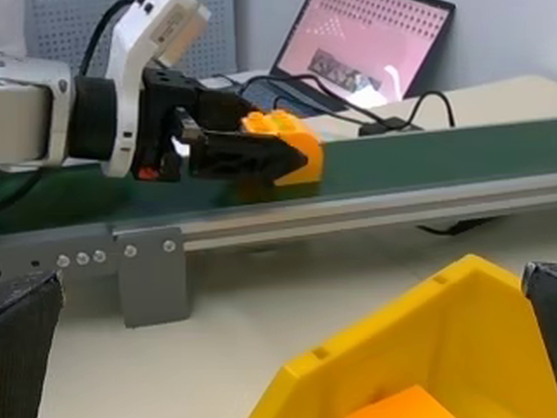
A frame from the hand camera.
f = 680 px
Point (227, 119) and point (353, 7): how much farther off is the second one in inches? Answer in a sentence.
The extra depth of point (353, 7) over point (227, 119) is 29.0 inches.
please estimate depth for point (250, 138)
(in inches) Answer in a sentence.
In camera coordinates, point (250, 138) has a depth of 15.9 inches.
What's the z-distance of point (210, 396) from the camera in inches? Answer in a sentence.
Looking through the camera, point (210, 396) is about 15.0 inches away.
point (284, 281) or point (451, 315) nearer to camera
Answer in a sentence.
In the depth comparison of point (284, 281) and point (451, 315), the closer one is point (451, 315).
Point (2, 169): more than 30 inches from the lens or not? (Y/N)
N
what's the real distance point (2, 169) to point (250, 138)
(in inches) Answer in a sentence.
Point (2, 169) and point (250, 138) sit about 6.4 inches from each other.
